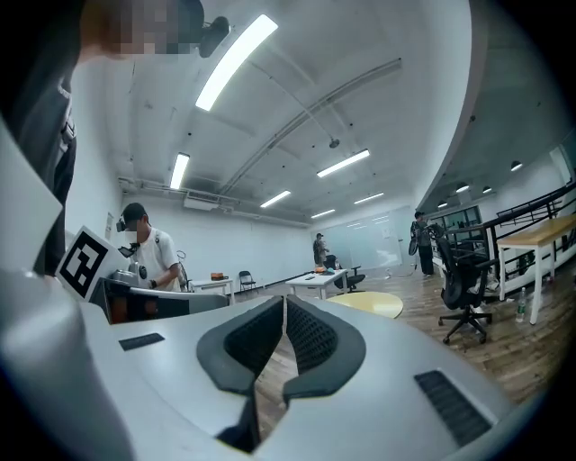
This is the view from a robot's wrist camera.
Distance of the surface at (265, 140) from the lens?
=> 260 centimetres
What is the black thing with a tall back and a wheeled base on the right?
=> An office chair
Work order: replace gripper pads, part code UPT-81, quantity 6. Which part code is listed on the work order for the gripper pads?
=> The part code listed is UPT-81.
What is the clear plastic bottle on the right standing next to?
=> It is on the floor next to a leg of the wooden-topped table.
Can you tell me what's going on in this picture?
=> A gripper's jaws are in the foreground of a bright white room with a wooden floor, where several people stand among tables and chairs.
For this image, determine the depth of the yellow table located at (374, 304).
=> 75 centimetres
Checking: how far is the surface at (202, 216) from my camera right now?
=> 421 centimetres
